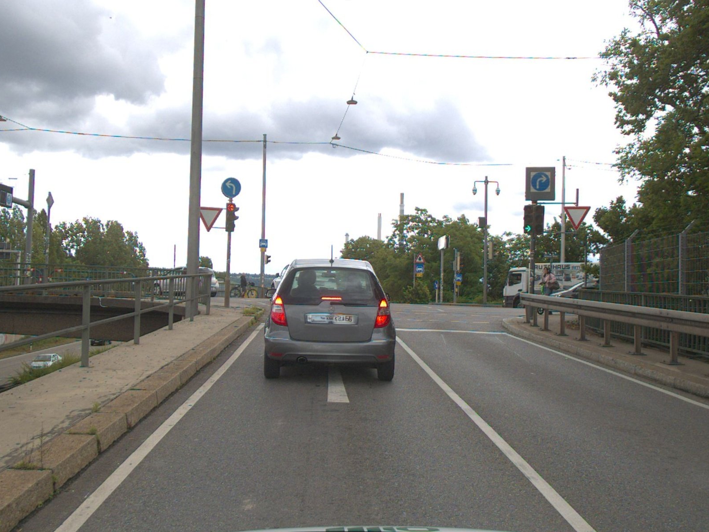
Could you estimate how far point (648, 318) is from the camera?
11981 mm

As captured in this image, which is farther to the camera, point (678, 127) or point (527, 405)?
point (678, 127)

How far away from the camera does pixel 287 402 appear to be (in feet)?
25.5

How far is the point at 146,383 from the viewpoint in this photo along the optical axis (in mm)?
7641

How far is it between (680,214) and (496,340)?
20.3ft

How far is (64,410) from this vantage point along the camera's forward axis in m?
6.18

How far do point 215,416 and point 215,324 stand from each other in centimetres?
853

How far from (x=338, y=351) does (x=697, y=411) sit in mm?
4157

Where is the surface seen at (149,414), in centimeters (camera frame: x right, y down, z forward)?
(-192, 133, 670)

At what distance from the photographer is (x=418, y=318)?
23389 millimetres

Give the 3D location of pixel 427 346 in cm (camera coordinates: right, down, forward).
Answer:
(144, 151, 1414)

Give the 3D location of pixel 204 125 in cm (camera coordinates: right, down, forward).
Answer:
(-395, -354, 1883)

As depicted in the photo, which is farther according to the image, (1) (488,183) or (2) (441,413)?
(1) (488,183)

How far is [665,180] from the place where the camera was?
1777 centimetres

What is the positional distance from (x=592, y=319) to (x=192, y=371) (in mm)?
11596

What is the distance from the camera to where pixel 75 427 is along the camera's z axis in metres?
5.64

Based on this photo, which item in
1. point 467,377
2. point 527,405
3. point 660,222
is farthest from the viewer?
point 660,222

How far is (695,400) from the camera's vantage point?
8786 millimetres

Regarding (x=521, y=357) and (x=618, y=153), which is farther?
(x=618, y=153)

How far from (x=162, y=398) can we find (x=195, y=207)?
457 inches

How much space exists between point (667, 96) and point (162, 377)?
19.3 meters

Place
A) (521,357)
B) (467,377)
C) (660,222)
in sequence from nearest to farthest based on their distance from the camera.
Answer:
(467,377) < (521,357) < (660,222)

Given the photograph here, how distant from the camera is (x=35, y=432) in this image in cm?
535
